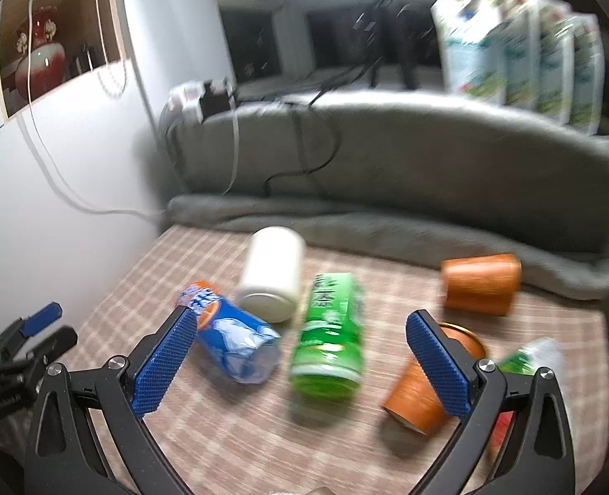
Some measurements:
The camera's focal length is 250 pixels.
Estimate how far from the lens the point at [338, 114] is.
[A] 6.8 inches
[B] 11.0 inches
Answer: [B] 11.0 inches
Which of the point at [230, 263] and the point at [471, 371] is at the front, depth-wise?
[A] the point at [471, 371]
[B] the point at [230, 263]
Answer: [A] the point at [471, 371]
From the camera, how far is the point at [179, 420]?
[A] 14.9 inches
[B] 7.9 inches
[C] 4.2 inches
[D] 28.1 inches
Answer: [B] 7.9 inches
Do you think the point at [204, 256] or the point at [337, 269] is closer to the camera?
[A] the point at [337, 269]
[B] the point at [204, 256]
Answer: [A] the point at [337, 269]
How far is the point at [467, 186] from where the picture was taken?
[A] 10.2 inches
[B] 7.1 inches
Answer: [A] 10.2 inches
